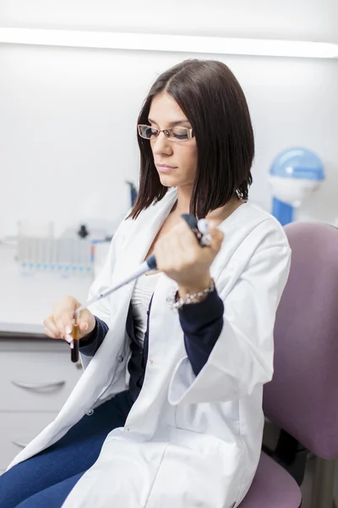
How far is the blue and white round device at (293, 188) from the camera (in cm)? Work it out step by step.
Opposite edges: (292, 147), (292, 222)
Real span: about 24.3 cm
Span in the image = 222 - 147 = 75 px
Focal length: about 570 px
Distance from the camera = focal length * real span / span in the image = 570 * 24.3 / 75 = 184.7 cm
